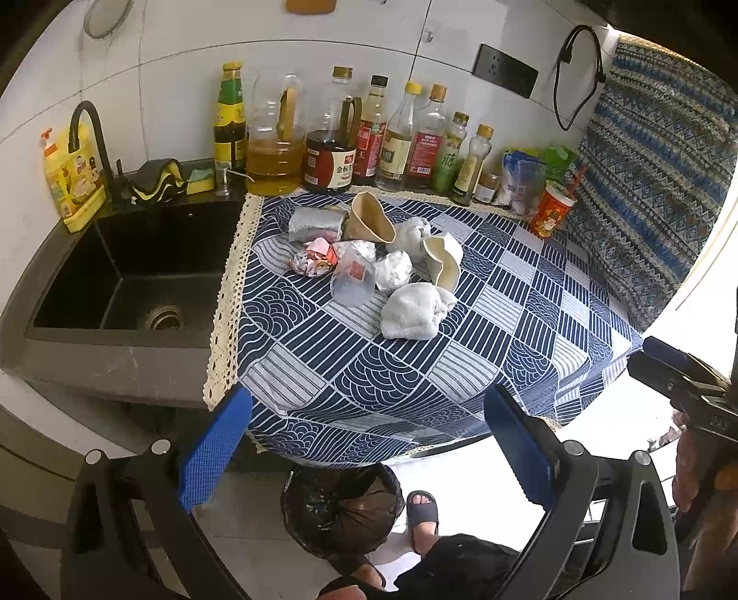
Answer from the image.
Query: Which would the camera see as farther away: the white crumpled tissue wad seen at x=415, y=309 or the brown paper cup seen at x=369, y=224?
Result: It's the brown paper cup.
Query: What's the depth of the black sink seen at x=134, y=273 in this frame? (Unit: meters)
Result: I'd say 0.525 m.
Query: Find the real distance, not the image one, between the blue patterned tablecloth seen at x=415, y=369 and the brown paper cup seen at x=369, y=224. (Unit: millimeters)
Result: Just about 216 mm.
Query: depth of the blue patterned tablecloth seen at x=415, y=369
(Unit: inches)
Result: The camera is 12.5 in from the blue patterned tablecloth seen at x=415, y=369.
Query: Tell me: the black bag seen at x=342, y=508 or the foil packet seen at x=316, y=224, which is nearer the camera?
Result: That's the foil packet.
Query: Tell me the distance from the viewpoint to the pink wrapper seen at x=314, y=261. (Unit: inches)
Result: I'd say 14.3 in.
